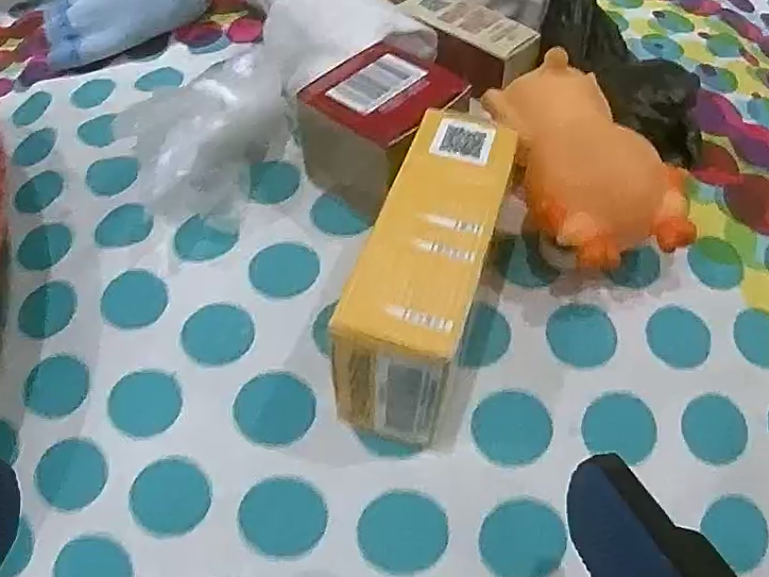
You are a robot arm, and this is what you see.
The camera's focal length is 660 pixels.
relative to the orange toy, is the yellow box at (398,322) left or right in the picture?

left

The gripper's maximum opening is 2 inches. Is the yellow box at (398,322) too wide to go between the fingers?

nope

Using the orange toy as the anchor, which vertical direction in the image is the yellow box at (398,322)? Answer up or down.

down

